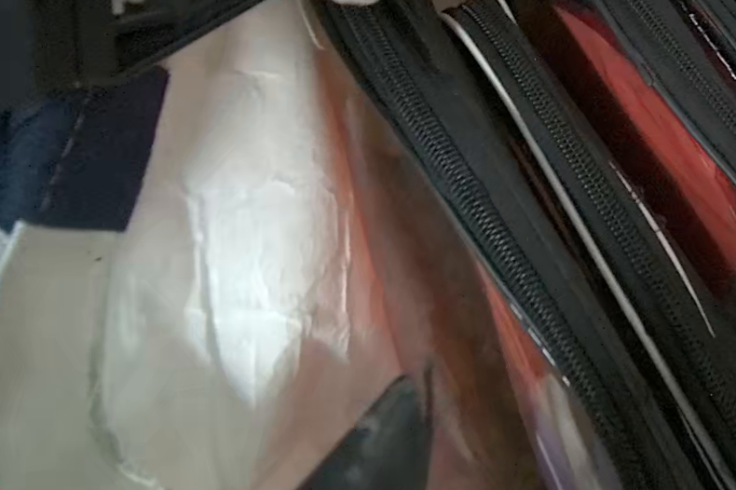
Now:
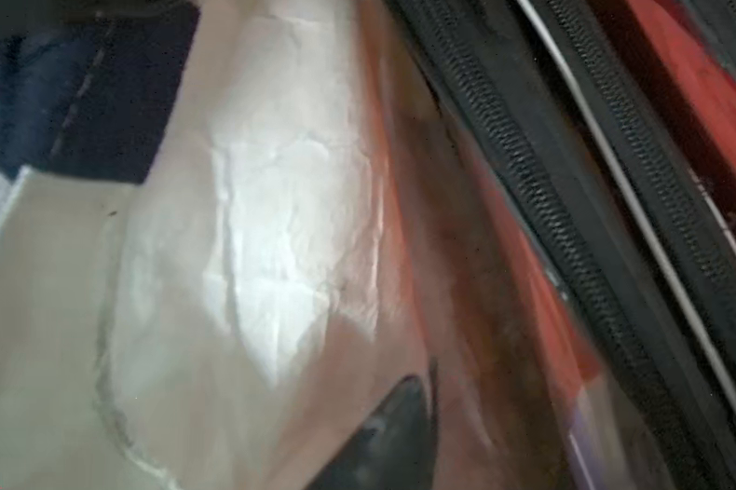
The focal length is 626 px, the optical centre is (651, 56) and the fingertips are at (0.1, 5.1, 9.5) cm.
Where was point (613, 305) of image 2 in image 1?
[557, 316]
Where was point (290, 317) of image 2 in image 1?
[265, 343]
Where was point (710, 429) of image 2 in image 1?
[652, 435]
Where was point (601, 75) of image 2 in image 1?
[538, 102]
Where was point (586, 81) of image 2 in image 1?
[526, 108]
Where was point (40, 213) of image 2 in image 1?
[33, 263]
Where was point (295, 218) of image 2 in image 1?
[266, 253]
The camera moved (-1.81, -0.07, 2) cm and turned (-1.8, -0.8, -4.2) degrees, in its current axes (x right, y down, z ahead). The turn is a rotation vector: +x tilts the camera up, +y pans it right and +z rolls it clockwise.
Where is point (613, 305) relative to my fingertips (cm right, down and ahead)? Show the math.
In image 1: (557, 316)
Lens distortion: small
With the camera's turn undone = (557, 316) rotated by (1.8, 0.8, 4.2) degrees = (549, 286)
Shift in x = 549 - 613 = -64 px
Pixels from centre = 549 - 651 = -102 px
Depth = (focal length * move right - pixels from centre * move ahead) / shift = (626 * (-1.81) - (-102) * 2) / (-64) = (-1133.06 - (-204)) / (-64) = -929.06 / (-64) = 14.5 cm
Right of the camera ~ -0.9 cm
Down from the camera ~ 5.4 cm
Offset = (right, down, depth) - fingertips = (-0.9, 5.4, 14.5) - (0.1, 5.1, 9.5) = (-1.0, 0.3, 5.0) cm
Would the fingertips close on that exact spot? no
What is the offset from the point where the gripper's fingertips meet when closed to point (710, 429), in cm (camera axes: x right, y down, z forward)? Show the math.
In image 1: (652, 435)
Lens distortion: small
With the camera's turn undone = (652, 435) rotated by (1.8, 0.8, 4.2) degrees = (634, 408)
Shift in x = 634 - 710 = -76 px
Pixels from centre = 634 - 651 = -17 px
Depth = (focal length * move right - pixels from centre * move ahead) / shift = (626 * (-1.81) - (-17) * 2) / (-76) = (-1133.06 - (-34)) / (-76) = -1099.06 / (-76) = 14.5 cm
Right of the camera ~ 1.4 cm
Down from the camera ~ 8.1 cm
Offset = (right, down, depth) - fingertips = (1.4, 8.1, 14.5) - (0.1, 5.1, 9.5) = (1.3, 3.0, 5.0) cm
Would the fingertips close on that exact spot? no
